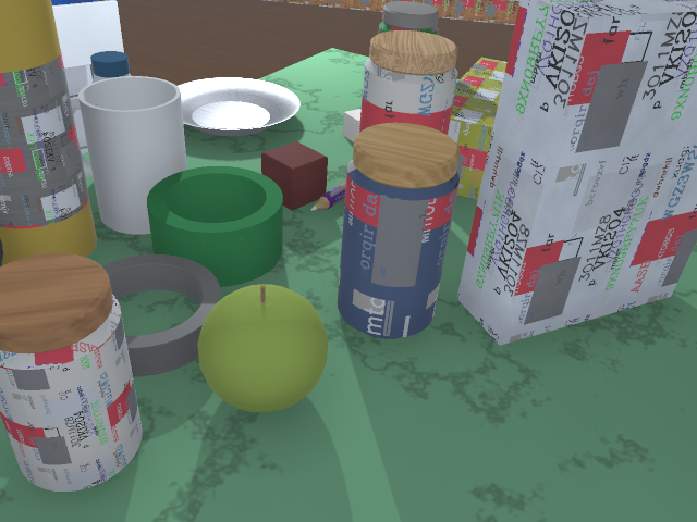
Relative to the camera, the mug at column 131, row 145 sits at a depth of 471 mm.
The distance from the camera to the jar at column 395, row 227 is 375 mm.
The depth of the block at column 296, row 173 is 544 mm.
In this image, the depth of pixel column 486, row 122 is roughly 567 mm.
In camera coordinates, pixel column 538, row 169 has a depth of 365 mm.
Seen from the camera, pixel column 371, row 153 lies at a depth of 365 mm.
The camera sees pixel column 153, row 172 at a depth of 490 mm.
